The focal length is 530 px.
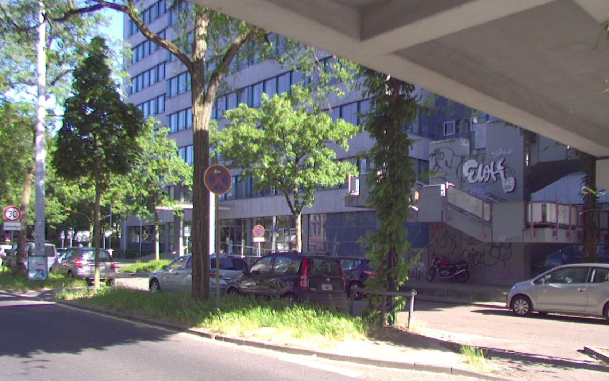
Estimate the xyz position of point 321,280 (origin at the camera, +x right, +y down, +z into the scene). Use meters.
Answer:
(0.40, 1.97, 11.88)

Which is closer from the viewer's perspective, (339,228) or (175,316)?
(175,316)

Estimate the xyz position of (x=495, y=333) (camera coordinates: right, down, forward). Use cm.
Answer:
(398, 288, 1072)

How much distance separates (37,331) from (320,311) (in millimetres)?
5419

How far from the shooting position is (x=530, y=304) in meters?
13.9

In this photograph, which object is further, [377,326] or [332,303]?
[332,303]

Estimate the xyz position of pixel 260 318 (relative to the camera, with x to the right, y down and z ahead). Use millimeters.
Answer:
(-812, 2310, 9789)

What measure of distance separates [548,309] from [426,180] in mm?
5782

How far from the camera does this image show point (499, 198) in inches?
815

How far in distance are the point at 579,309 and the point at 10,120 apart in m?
23.2

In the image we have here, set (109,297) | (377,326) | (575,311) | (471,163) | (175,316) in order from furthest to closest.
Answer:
1. (471,163)
2. (109,297)
3. (575,311)
4. (175,316)
5. (377,326)

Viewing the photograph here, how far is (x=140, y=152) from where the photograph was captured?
16705 millimetres

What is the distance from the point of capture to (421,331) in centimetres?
1063

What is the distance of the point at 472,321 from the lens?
42.9ft

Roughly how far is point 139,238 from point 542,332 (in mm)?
63007

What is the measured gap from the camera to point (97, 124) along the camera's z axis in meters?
16.1

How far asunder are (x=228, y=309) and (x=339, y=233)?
92.6ft

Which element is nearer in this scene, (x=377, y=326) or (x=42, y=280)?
(x=377, y=326)

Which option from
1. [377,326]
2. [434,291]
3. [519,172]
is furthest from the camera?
[519,172]

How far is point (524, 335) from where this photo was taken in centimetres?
1053

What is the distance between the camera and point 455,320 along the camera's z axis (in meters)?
13.2

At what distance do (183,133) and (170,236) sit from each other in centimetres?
1069

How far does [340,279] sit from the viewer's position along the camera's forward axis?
486 inches
